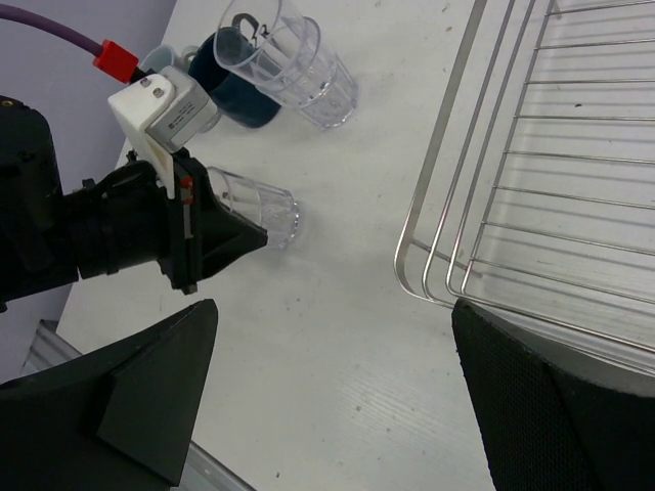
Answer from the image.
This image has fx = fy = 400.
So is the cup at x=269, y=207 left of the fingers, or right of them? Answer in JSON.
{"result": "left"}
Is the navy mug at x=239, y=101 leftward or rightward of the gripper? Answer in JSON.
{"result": "left"}
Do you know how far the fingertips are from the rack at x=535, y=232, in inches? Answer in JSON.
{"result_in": 8.8}
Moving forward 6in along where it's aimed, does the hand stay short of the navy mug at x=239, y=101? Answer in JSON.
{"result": true}
